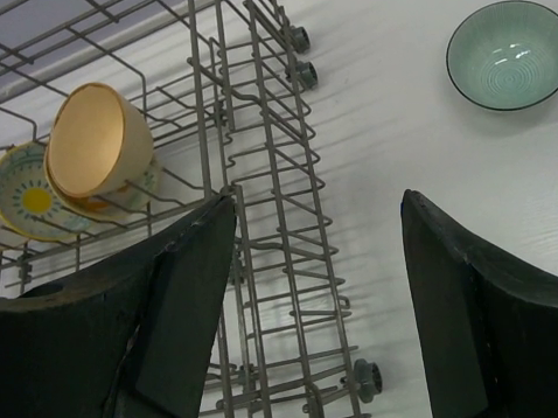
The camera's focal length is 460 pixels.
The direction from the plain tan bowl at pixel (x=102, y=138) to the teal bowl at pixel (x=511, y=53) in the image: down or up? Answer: Up.
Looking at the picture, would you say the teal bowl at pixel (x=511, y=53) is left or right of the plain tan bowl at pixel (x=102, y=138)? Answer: Right.
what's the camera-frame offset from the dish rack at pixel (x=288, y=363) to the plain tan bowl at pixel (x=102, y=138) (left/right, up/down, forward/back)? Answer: 191 mm left; 216 mm up; 24 mm forward.
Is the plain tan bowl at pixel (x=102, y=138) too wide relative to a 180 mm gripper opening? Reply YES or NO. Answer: NO.
